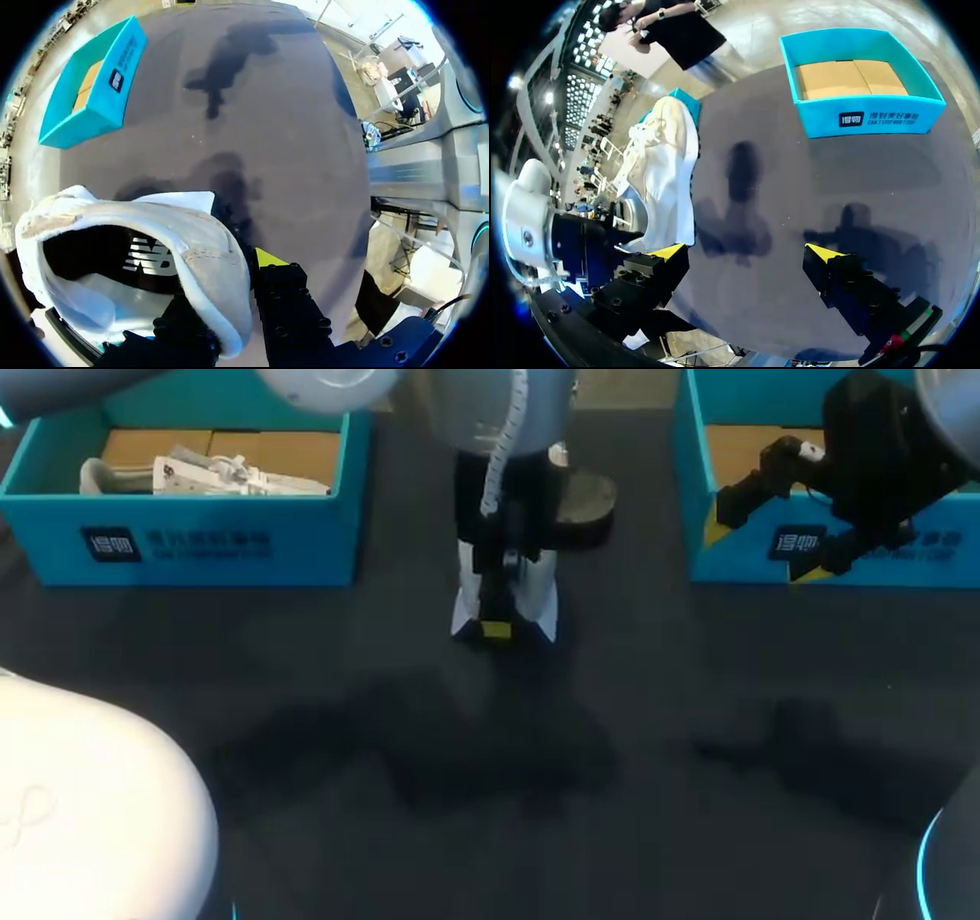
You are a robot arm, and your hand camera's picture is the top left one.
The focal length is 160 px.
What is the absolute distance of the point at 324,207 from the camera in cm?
34.6

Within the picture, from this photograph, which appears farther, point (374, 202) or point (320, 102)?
point (374, 202)

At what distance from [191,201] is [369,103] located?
6.875ft

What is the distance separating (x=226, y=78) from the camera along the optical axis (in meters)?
0.325

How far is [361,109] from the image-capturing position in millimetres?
1218

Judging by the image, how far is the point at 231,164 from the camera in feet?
1.069

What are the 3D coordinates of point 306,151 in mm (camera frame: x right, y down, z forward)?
(145, -83, 342)

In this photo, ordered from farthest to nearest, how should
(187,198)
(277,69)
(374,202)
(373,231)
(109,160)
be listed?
(373,231) > (374,202) > (277,69) > (109,160) > (187,198)

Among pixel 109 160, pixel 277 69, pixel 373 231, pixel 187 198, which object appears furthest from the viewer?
pixel 373 231

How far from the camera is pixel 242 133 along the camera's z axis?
0.328 meters

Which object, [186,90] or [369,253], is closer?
[186,90]

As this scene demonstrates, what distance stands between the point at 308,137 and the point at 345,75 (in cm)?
175.8

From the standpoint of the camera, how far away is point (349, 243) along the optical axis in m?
0.355

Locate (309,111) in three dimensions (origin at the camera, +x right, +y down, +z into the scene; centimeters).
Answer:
(16.3, -18.8, 34.4)

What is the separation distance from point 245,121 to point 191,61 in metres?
0.237

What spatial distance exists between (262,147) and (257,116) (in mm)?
72

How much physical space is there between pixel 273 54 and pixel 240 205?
1.395ft

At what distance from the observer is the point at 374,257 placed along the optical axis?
1.251 m

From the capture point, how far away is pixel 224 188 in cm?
32.4

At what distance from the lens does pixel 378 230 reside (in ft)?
4.095

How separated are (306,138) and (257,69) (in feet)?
0.724

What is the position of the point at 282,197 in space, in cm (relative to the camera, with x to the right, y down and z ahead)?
(8.3, 2.2, 33.6)

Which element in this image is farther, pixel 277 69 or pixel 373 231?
pixel 373 231
